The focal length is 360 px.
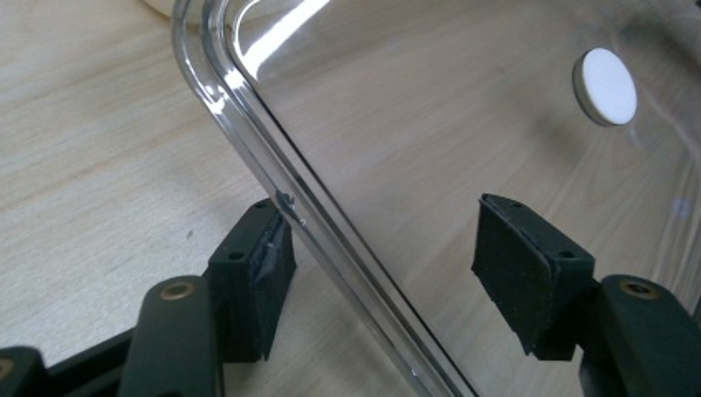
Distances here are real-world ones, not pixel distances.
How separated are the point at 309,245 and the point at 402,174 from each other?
4.9cm

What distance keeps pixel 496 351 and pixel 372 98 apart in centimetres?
10.7

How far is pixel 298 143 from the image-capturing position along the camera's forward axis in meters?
0.129

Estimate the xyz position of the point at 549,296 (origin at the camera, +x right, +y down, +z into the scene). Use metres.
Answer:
(0.038, 0.019, 0.068)

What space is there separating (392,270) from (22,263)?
0.332 ft

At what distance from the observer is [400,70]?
0.543 ft

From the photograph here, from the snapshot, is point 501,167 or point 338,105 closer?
point 338,105

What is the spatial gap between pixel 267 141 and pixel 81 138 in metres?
0.054

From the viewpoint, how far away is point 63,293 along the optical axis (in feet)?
0.287

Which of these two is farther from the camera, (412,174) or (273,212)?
(412,174)

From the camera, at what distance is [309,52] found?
0.489 feet

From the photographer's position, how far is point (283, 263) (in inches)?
3.29

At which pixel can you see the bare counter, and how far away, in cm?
(90, 149), 10.3 cm

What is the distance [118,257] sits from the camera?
0.095m

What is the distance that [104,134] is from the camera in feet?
0.348

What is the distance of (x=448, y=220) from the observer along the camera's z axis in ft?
0.458

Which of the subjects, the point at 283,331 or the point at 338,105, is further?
the point at 338,105

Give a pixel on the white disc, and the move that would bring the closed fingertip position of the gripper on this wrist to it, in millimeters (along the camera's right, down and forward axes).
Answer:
[605,85], offset (150, -79, 109)

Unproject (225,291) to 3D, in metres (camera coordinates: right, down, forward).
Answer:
(-0.023, 0.017, 0.066)
